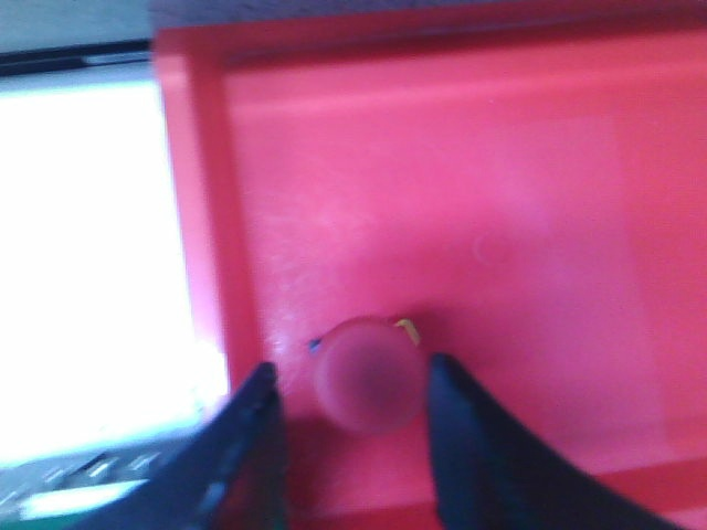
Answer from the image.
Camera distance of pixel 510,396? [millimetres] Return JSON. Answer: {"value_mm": 245}
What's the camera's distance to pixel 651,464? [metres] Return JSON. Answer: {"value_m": 0.245}
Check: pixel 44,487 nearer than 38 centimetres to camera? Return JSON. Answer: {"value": true}
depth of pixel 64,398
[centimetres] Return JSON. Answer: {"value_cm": 23.7}
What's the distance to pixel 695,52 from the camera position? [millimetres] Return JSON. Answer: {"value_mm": 267}
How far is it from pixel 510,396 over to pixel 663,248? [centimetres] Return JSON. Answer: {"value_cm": 10.1}
